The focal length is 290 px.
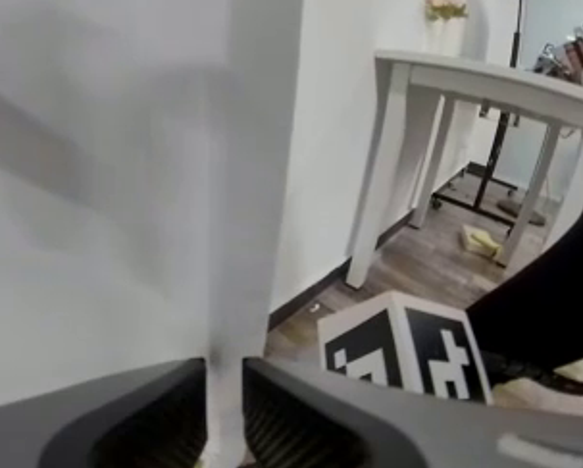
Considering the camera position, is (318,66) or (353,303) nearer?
(318,66)

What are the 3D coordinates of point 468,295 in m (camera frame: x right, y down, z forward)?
(0.712, 0.245, 1.109)

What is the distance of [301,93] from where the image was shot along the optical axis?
0.51 m

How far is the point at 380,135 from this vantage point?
2.829 ft

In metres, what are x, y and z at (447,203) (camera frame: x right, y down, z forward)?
(1.081, -0.202, 1.952)

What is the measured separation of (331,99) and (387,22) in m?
0.33

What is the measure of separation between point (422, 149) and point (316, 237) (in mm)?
860

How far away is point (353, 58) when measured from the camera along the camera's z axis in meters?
0.60

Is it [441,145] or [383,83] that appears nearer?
[383,83]

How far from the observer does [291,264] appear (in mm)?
751

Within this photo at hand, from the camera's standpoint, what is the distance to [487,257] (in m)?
1.41

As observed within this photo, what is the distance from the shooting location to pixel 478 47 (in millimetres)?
1708

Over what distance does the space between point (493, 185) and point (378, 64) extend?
2547 mm

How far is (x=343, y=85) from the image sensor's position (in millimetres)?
612

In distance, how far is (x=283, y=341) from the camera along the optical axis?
78.3cm

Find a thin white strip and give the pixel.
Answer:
(254, 114)

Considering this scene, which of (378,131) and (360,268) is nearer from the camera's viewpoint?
(378,131)

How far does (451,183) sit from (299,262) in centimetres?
212.5
